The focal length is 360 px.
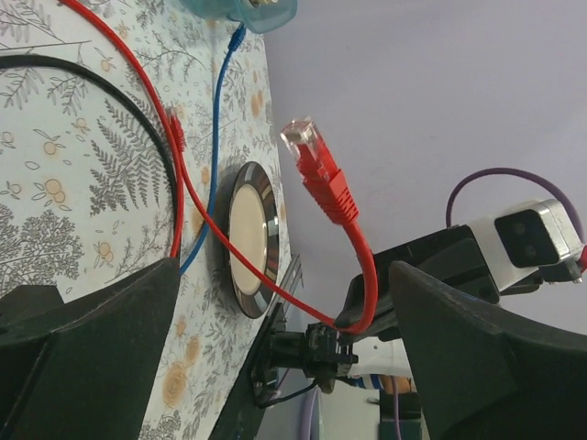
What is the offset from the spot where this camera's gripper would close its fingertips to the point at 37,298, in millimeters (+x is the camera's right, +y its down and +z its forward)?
(-130, 21, 37)

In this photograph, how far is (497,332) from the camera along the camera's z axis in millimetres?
74

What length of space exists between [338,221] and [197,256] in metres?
0.295

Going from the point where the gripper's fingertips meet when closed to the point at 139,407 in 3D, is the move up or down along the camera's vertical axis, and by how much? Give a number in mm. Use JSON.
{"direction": "down", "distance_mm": 39}

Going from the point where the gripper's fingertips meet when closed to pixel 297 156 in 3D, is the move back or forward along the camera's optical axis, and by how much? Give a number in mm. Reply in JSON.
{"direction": "back", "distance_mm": 32}

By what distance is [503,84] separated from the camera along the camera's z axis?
653 millimetres

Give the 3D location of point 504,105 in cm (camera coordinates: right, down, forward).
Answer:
(40.7, -21.9, 66.3)

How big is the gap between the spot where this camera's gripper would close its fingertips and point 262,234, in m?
0.443

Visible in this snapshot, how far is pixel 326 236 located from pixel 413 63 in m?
0.400

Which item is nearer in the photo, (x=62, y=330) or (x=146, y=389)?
(x=62, y=330)

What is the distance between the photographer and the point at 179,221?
0.349 m

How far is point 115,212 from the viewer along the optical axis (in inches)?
10.92

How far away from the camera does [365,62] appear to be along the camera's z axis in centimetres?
69.2

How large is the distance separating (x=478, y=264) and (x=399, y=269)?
164 millimetres

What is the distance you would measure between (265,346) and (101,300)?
0.538 meters

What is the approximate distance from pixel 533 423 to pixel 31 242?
9.59 inches

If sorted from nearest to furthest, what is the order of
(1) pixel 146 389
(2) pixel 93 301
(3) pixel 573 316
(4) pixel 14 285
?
1. (2) pixel 93 301
2. (1) pixel 146 389
3. (4) pixel 14 285
4. (3) pixel 573 316

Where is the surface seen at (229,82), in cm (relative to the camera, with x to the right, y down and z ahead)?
(-8.0, -19.8, 50.7)

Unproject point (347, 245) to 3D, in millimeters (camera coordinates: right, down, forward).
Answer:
(143, 51, 848)

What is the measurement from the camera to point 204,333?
413mm

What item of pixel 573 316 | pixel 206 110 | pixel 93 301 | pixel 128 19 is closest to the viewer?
pixel 93 301

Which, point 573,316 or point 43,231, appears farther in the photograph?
point 573,316

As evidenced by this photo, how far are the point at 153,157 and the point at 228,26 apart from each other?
28.8 cm

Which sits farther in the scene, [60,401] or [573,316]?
[573,316]

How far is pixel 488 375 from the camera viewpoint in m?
0.076

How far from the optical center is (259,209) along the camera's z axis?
0.578 metres

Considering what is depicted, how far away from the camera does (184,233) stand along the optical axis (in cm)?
37.7
